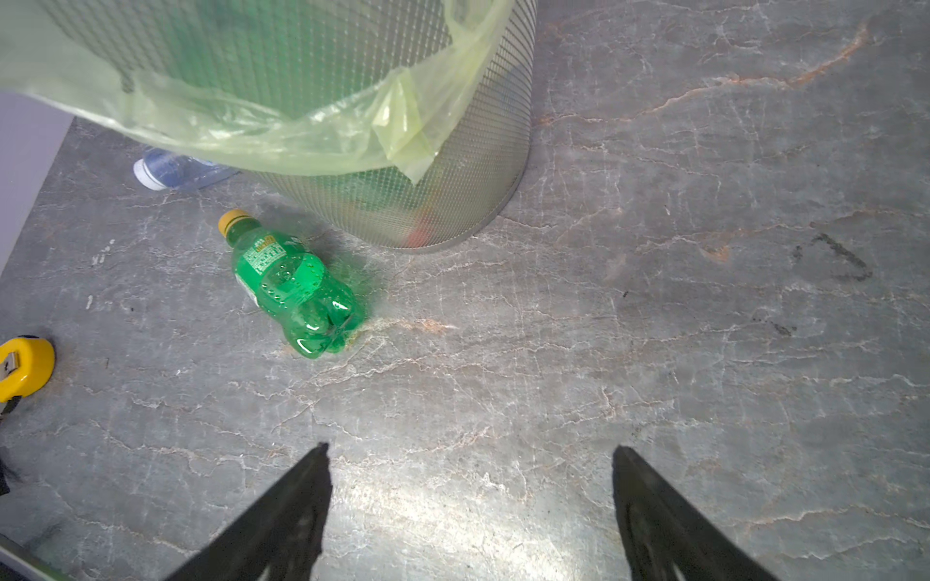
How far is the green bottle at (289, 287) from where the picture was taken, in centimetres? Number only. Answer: 26.1
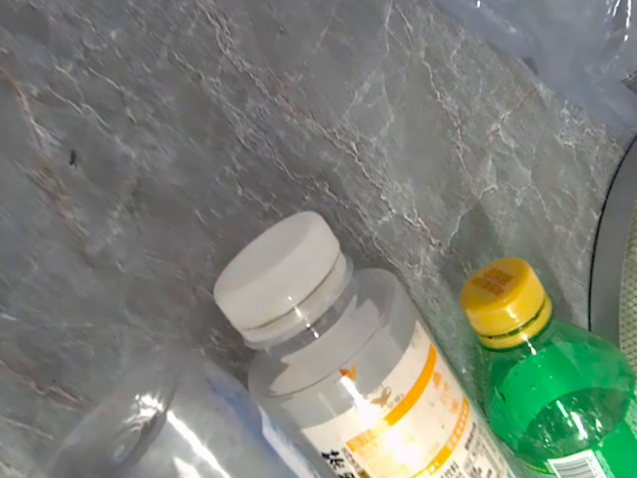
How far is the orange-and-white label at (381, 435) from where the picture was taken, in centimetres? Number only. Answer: 15.4
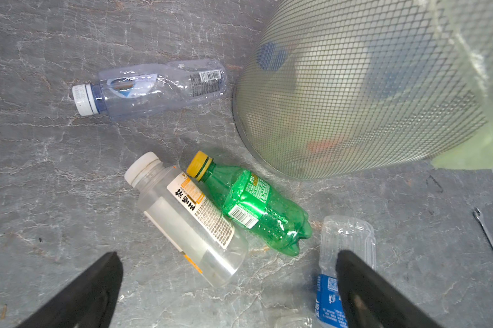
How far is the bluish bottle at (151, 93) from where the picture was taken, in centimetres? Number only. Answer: 25.5
